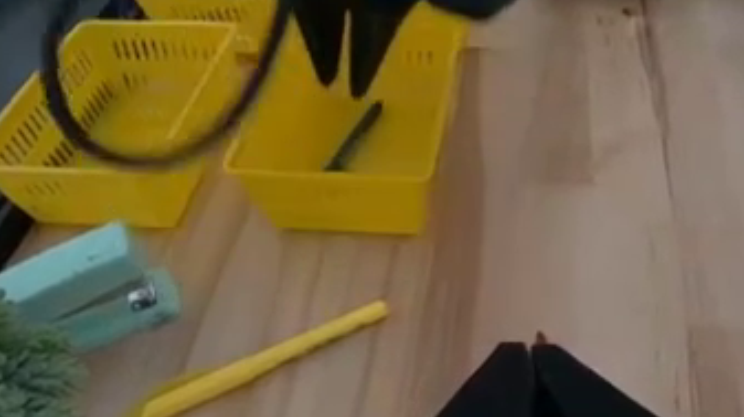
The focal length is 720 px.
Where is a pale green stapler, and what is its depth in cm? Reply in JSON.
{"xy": [84, 287], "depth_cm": 34.6}
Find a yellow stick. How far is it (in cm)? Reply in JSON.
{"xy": [193, 389], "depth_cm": 34.3}
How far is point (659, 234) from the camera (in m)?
0.41
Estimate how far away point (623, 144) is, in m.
0.47
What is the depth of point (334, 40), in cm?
38.7
